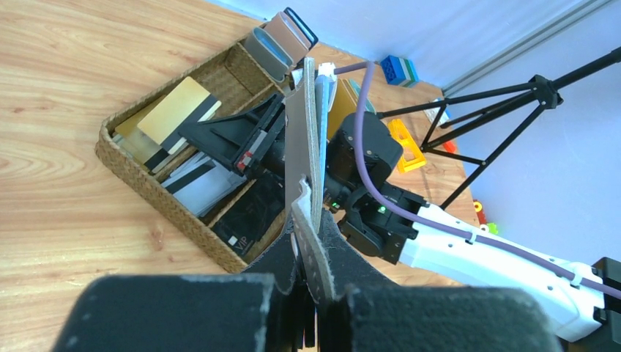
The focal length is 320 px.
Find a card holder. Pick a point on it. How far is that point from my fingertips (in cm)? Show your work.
Where the fingertips would meet: pixel (313, 216), depth: about 14.9 cm
Card holder: pixel (263, 48), depth: about 47.1 cm
Ahead = object depth - fingertip depth = 47.1 - 14.9 = 32.2 cm
Right of the fingertips: about -7.7 cm
Down from the fingertips: about -21.3 cm
Total distance = sqrt(ahead^2 + right^2 + down^2) = sqrt(32.2^2 + (-7.7)^2 + (-21.3)^2) = 39.4 cm
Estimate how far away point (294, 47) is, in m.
0.511
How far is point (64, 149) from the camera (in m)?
0.370
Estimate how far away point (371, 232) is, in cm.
34.2
